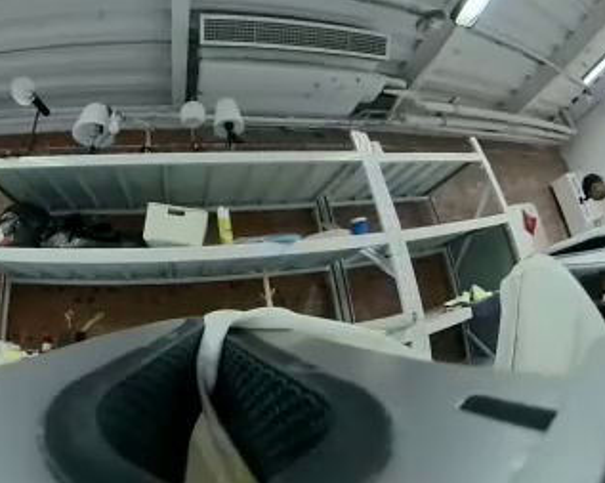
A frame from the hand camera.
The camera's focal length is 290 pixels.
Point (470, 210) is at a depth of 2.6 m.
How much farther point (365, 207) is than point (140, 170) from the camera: 1.0 m.
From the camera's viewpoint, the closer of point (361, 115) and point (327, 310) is point (327, 310).
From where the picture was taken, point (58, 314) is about 1.2 m away.
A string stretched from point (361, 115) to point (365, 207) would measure 0.8 m.
